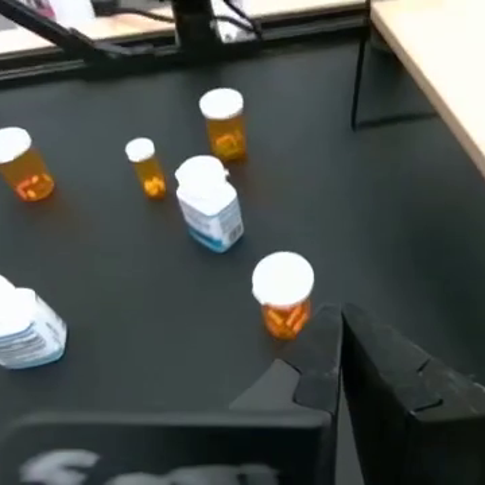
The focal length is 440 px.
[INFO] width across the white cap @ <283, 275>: 4.5cm
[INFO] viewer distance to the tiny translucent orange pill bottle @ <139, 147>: 42.6cm
